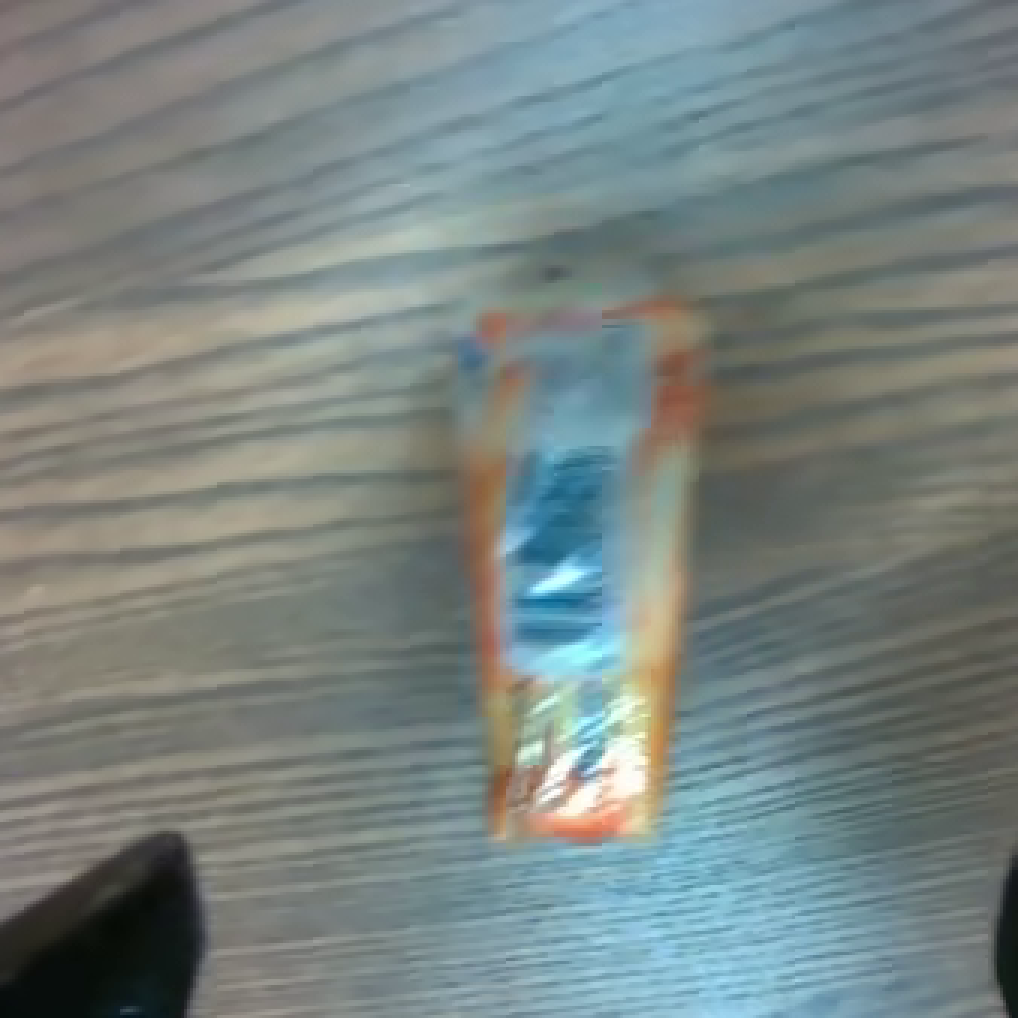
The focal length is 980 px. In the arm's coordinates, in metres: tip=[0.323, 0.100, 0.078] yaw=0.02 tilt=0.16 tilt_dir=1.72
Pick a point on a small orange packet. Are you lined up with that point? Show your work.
Small orange packet: pixel (597, 459)
Spot straight below the gripper: (605, 597)
Offset right in the image ≈ -0.001 m
Offset up in the image ≈ 0.033 m
Image right, in the arm's axes = (cos(yaw), sin(yaw)) = (cos(0.02), sin(0.02)) = (1.000, 0.020)
Image up, in the arm's axes = (-sin(yaw), cos(yaw)) = (-0.020, 1.000)
Move = offset right · image right + offset up · image up = -0.001 · (1.000, 0.020) + 0.033 · (-0.020, 1.000) = (-0.002, 0.033) m
Target = tip + move = (0.323, 0.100) + (-0.002, 0.033) = (0.321, 0.133) m
Distance to move = √((-0.002)² + 0.033²) = 0.033 m
Lined up (within 0.02 m)? 0.033 ≥ 0.02, so no
